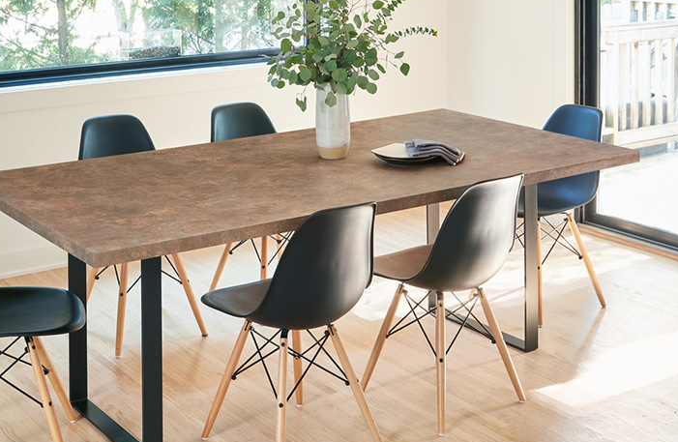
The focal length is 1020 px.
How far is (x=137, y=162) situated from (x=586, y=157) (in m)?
1.64

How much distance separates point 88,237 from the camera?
2.78 m

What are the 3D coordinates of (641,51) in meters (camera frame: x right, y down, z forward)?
(1.54, -0.86, 5.28)

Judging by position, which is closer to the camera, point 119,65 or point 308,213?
point 308,213

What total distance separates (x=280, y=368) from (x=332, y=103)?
1.01 m

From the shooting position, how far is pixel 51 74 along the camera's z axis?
4.99 m

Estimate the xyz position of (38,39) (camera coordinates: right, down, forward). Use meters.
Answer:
(-1.47, -0.89, 4.94)

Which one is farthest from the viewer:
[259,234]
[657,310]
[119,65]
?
[119,65]

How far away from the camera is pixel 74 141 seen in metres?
4.99

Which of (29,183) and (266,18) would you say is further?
(266,18)

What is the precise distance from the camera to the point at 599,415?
3.42 m

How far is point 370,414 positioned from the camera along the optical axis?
3.22 meters

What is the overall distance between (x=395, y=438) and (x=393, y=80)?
3216 mm

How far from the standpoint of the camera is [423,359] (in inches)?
153

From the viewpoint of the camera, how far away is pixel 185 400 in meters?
3.52

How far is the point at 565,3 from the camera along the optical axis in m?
5.41

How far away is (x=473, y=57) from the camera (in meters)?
6.08

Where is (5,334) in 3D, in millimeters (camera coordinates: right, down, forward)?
(-944, 320, 2861)

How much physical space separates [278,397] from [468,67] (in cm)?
355

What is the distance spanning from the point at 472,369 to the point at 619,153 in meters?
0.96

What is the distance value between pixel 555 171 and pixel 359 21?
858 millimetres

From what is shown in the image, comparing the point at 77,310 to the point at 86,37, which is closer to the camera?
the point at 77,310

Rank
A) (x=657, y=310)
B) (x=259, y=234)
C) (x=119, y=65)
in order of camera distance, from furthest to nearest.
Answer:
1. (x=119, y=65)
2. (x=657, y=310)
3. (x=259, y=234)
